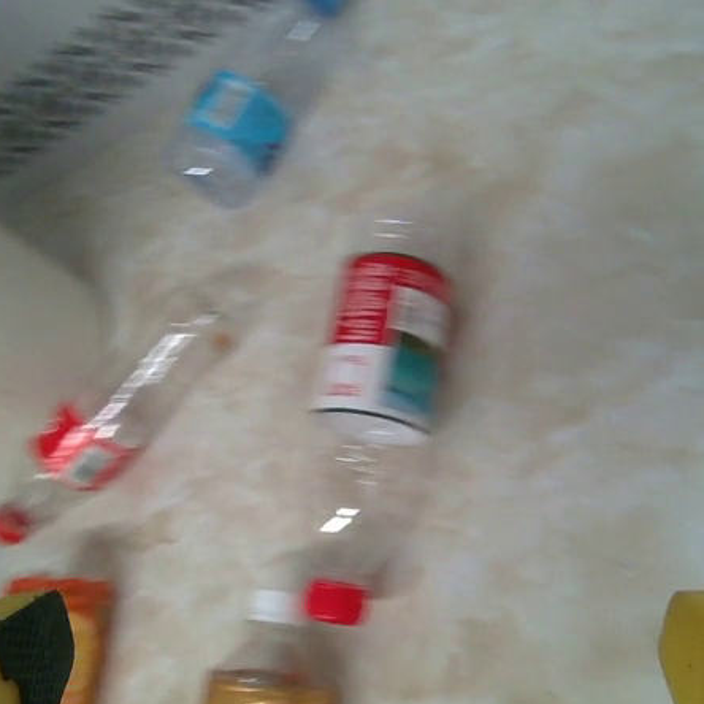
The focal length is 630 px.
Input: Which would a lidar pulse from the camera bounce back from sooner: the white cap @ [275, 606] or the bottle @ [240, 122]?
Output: the white cap
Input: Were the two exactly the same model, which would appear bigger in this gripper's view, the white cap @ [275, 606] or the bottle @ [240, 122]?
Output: the white cap
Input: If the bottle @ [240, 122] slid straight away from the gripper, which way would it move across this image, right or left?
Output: left
